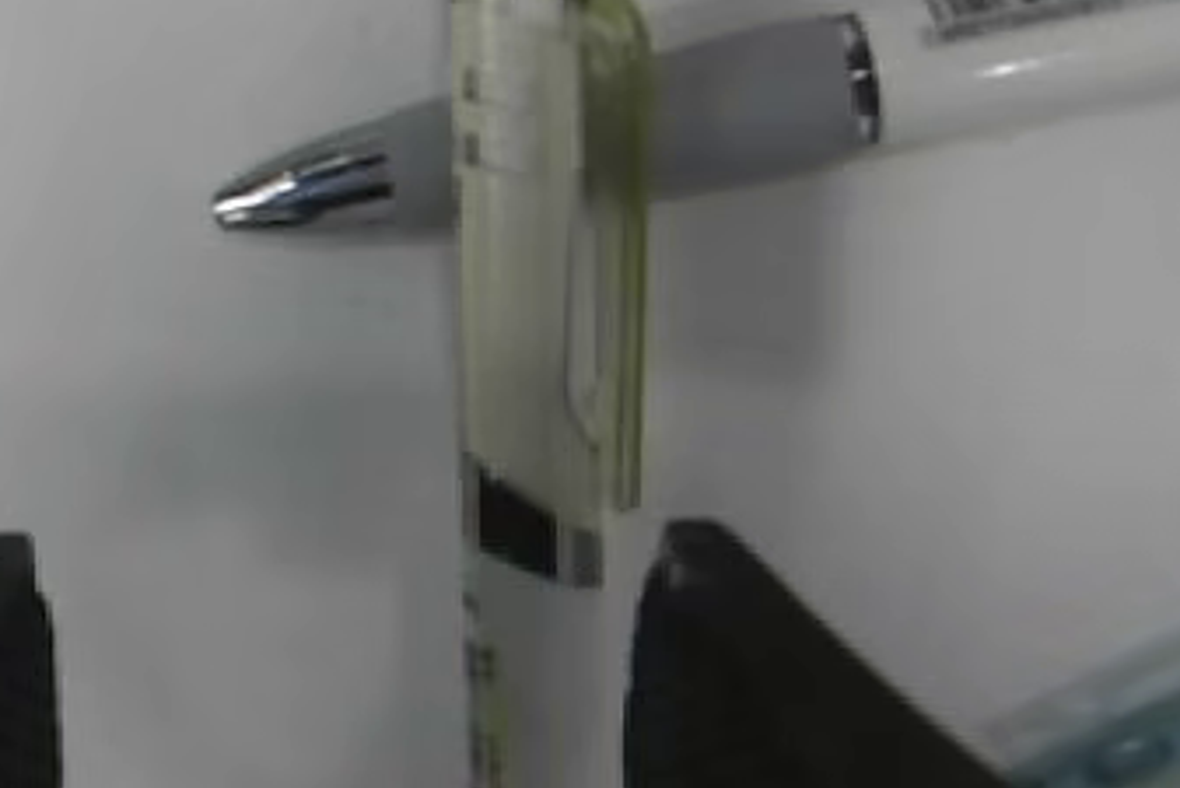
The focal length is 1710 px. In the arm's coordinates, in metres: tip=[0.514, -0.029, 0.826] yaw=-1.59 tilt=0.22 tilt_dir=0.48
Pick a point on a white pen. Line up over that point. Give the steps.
White pen: at (975, 36)
Going straight down, the gripper lands at: (366, 400)
Error right in the picture: about 0.049 m
Error up in the picture: about 0.035 m
Picture right, in the arm's axes = (cos(yaw), sin(yaw)) = (cos(-1.59), sin(-1.59)) = (-0.019, -1.000)
Picture up, in the arm's axes = (-sin(yaw), cos(yaw)) = (1.000, -0.019)
Move = error right * picture right + error up * picture up = 0.049 * (-0.019, -1.000) + 0.035 * (1.000, -0.019) = (0.034, -0.050) m
Goal = tip + move = (0.514, -0.029) + (0.034, -0.050) = (0.548, -0.079) m
Distance to move = sqrt(0.034^2 + (-0.050)^2) = 0.060 m
Lined up before moving (within 0.02 m)? 0.060 >= 0.02, so no
